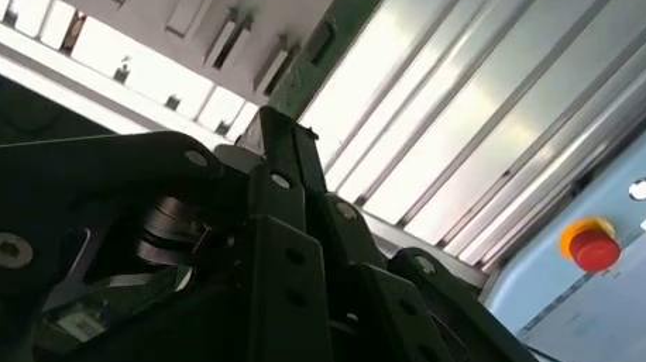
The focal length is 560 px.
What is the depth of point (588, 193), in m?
0.38
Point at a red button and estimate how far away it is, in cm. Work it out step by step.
Location: (594, 250)
Endpoints: (578, 233), (610, 265)
Apparent size = √((610 − 578)² + (265 − 233)²) = 45 px
Physical size ≈ 2.9 cm
Depth = focal length × physical size / apparent size = 560 × 2.9 / 45 = 36.1 cm
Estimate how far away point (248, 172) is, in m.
0.13
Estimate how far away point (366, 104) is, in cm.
38.6
